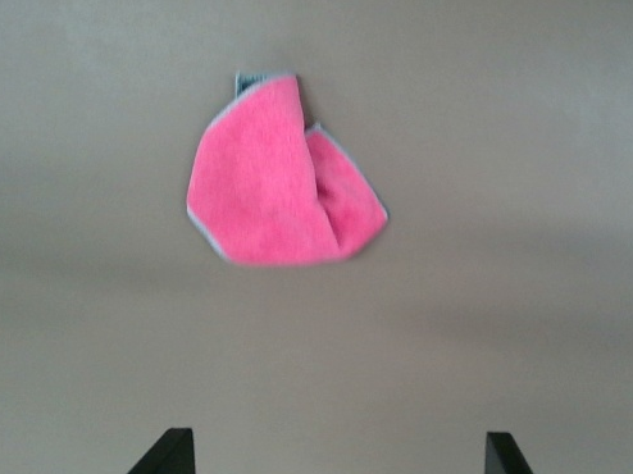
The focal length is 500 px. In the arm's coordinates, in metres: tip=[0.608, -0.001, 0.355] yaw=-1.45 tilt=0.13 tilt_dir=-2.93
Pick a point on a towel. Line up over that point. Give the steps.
Towel: at (282, 181)
Going straight down, the gripper lands at: (358, 235)
Error right in the picture: about -0.070 m
Error up in the picture: about 0.056 m
Picture right, in the arm's axes = (cos(yaw), sin(yaw)) = (cos(-1.45), sin(-1.45)) = (0.121, -0.993)
Picture up, in the arm's axes = (-sin(yaw), cos(yaw)) = (0.993, 0.121)
Move = error right * picture right + error up * picture up = -0.070 * (0.121, -0.993) + 0.056 * (0.993, 0.121) = (0.047, 0.076) m
New position = tip + move = (0.608, -0.001) + (0.047, 0.076) = (0.655, 0.075) m
Distance to move = sqrt(0.047^2 + 0.076^2) = 0.089 m
Lined up before moving (within 0.02 m)? 0.089 >= 0.02, so no
